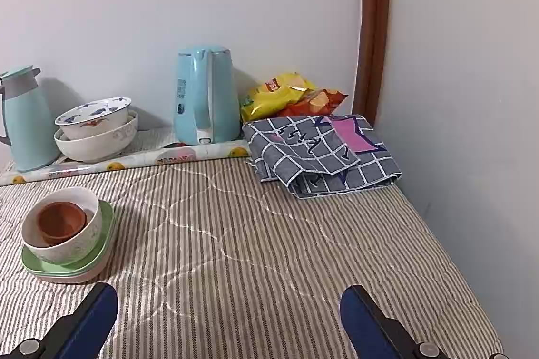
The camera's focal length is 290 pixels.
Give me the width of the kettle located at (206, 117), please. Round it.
Approximately 12 centimeters.
